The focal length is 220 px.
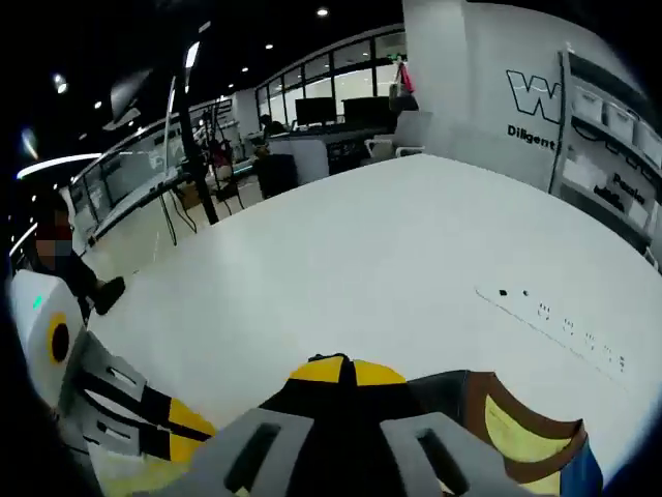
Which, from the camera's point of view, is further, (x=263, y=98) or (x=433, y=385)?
(x=263, y=98)

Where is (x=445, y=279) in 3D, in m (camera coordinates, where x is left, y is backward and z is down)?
(-0.114, -0.226, 0.022)

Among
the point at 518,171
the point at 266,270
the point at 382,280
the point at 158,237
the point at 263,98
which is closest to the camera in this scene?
the point at 382,280

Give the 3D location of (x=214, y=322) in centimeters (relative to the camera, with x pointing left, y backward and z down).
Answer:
(14.2, -20.4, 7.0)

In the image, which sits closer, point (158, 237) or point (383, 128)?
point (383, 128)

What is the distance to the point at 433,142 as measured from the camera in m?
1.950

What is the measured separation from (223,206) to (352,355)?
3313mm

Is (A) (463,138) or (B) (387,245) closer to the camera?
(B) (387,245)

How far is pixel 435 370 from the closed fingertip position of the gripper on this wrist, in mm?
73

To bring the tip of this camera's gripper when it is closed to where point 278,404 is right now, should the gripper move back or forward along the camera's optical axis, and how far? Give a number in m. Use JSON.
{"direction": "back", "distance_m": 0.064}

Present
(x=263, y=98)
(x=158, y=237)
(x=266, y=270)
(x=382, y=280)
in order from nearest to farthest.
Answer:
(x=382, y=280) < (x=266, y=270) < (x=158, y=237) < (x=263, y=98)

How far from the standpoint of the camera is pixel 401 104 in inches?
70.27

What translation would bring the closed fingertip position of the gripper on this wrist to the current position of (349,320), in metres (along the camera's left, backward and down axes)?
(0.006, -0.070, 0.001)

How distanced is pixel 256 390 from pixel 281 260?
172 mm

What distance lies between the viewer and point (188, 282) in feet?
0.861

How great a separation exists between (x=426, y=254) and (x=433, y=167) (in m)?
0.480

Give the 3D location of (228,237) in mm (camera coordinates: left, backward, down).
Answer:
(206, -350, -39)

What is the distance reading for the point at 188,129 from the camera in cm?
42.7

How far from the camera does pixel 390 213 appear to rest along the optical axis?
1.173ft

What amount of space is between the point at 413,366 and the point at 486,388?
2.59 inches

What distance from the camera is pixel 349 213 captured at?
1.207 feet

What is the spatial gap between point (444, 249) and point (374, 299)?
0.129 m

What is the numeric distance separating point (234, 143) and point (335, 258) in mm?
5052

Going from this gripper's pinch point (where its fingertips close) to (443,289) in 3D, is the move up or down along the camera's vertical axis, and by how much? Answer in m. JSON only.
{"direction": "up", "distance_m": 0.023}

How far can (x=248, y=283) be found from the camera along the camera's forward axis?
25.0 cm

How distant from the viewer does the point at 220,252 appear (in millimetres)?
313

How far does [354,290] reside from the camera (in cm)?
22.8
